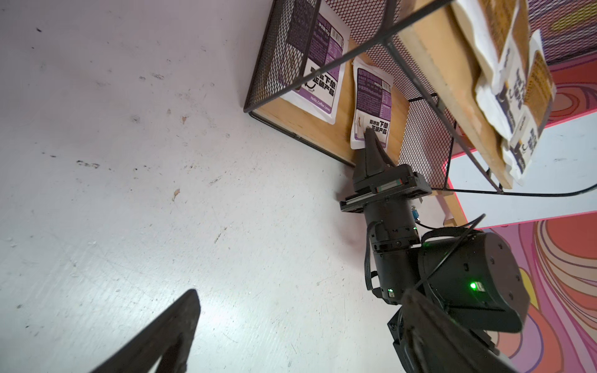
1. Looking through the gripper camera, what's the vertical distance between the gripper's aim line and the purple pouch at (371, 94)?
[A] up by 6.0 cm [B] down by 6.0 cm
A
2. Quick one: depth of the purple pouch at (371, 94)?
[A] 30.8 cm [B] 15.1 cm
A
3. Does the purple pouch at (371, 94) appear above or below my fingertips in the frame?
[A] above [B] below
A
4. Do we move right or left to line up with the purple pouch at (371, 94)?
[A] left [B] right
B
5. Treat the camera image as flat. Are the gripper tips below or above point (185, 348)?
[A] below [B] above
B
